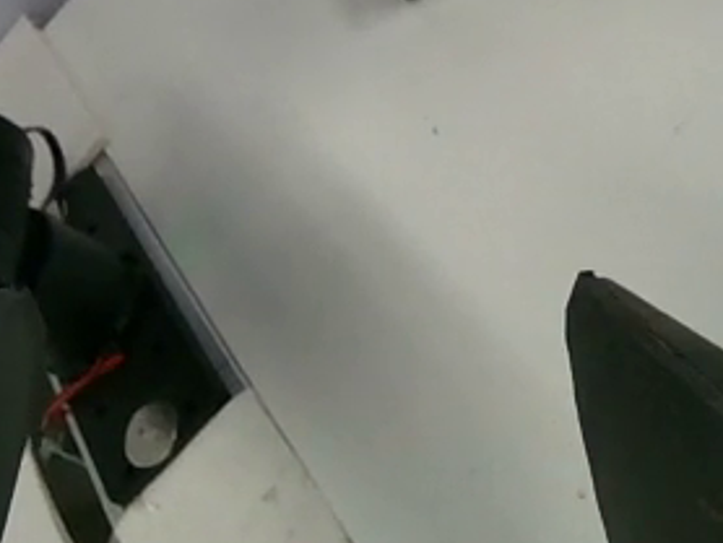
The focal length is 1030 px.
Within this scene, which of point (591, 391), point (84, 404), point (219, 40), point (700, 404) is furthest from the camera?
point (219, 40)

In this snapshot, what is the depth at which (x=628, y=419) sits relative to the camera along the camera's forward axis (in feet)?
0.397

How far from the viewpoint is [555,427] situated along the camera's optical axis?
35.2 centimetres

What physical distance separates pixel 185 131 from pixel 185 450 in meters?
0.177

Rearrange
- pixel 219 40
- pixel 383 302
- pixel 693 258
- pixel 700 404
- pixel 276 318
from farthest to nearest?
pixel 219 40, pixel 276 318, pixel 383 302, pixel 693 258, pixel 700 404

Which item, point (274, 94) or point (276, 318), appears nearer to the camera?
point (276, 318)

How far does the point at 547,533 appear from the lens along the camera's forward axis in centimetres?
33.8

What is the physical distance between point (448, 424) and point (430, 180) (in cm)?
10.5

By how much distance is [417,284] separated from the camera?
1.336ft

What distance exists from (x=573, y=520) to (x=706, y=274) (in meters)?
0.091

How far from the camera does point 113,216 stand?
0.532m

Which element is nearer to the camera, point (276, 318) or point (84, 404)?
point (276, 318)

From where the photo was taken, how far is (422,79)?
452 mm

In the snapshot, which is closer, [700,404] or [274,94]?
[700,404]

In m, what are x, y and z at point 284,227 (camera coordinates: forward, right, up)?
(0.463, -0.035, 0.020)

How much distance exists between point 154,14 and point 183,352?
23.5 centimetres

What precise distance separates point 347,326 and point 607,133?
127mm

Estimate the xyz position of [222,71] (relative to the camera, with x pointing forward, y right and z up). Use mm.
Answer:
(536, -74, 106)

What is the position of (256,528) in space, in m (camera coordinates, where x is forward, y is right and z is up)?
(0.404, -0.041, -0.098)

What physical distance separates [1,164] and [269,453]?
158 mm

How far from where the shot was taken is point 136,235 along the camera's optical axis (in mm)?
516

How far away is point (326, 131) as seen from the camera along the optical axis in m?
0.473

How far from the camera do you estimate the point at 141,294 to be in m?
0.490
